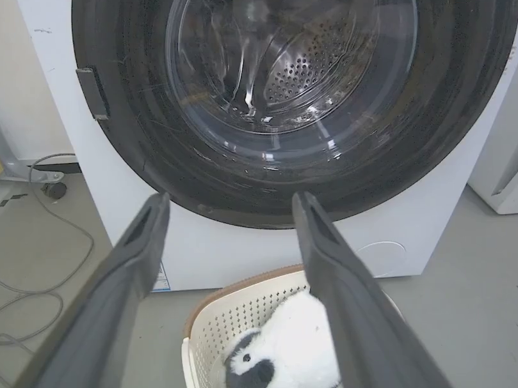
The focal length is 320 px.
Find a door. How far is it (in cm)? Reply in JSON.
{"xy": [138, 120], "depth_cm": 40.1}
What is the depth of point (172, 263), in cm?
59.9
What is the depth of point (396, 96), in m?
0.41
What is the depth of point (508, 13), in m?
0.31
